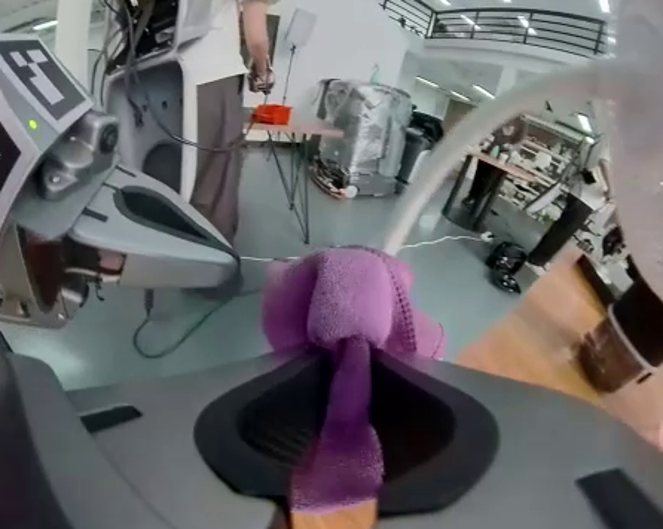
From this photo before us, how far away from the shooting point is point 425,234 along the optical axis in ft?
5.930

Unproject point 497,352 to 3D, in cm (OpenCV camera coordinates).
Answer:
(15.2, 8.8, 17.4)

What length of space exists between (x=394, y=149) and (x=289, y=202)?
3.599ft

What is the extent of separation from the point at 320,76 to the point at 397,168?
1.609 m

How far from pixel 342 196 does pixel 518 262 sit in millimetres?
1607

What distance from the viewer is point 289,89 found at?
7.226 feet

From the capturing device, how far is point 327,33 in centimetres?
187.2

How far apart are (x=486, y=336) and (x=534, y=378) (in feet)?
0.204

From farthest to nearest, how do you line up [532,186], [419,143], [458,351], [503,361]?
1. [532,186]
2. [419,143]
3. [458,351]
4. [503,361]

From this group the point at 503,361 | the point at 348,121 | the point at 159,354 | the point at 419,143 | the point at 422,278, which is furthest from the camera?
the point at 419,143

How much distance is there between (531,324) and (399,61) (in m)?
3.878

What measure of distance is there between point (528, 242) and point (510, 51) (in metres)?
3.297

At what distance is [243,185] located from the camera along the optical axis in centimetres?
193.1

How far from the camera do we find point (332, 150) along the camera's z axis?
1910mm

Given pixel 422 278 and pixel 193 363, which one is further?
pixel 422 278

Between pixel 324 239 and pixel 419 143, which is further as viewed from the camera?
pixel 419 143

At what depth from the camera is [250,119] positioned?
822 mm

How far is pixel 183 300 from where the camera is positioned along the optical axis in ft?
3.278

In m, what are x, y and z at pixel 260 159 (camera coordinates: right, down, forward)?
(-0.873, -1.241, 2.480)

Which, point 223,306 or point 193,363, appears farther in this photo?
point 223,306

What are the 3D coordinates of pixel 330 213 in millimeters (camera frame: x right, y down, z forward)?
(-10, -418, 1799)

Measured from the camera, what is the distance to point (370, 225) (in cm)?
175.2

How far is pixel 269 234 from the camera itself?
1.476 m
